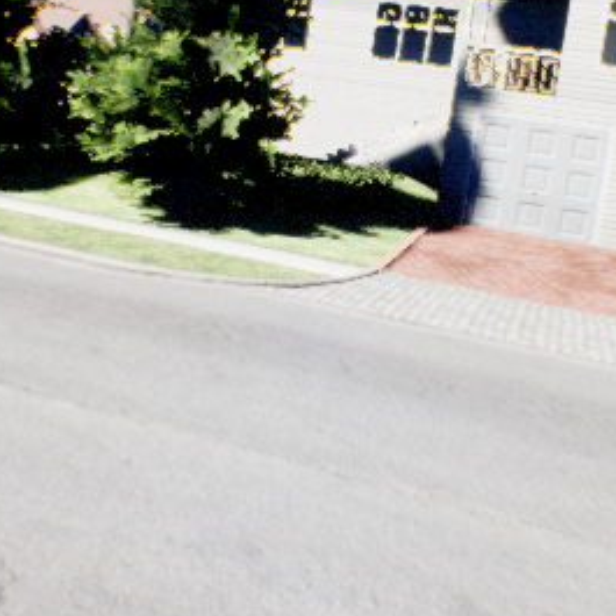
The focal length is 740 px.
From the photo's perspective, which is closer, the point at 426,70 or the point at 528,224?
the point at 528,224

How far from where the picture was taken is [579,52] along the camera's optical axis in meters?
16.8

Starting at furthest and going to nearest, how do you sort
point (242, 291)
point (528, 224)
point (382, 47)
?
point (382, 47)
point (528, 224)
point (242, 291)

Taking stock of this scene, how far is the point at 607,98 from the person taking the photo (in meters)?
16.8

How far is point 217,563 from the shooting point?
4438 millimetres

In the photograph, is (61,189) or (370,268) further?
(61,189)

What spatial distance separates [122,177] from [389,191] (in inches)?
288

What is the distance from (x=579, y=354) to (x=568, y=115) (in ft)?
32.0

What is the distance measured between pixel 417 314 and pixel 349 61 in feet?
51.3

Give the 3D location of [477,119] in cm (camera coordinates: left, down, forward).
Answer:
(-434, -482, 1798)

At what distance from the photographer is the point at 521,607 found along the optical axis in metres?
4.32

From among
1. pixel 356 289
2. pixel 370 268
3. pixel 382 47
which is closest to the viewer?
pixel 356 289

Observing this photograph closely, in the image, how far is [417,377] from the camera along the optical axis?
25.9 ft

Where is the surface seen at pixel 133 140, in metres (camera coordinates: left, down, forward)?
(3.36, -3.38, 14.67)

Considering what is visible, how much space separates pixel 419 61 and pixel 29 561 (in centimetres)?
3174

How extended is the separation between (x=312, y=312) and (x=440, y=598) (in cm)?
588

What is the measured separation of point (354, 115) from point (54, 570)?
21536mm

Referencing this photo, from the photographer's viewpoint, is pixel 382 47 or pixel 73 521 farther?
pixel 382 47

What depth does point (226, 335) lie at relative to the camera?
850 cm

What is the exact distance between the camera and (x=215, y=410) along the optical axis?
646 cm

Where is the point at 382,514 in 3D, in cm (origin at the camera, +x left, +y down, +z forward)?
(-52, 131, 513)

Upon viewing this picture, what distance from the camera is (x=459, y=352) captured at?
901 cm

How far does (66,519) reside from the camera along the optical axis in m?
4.70
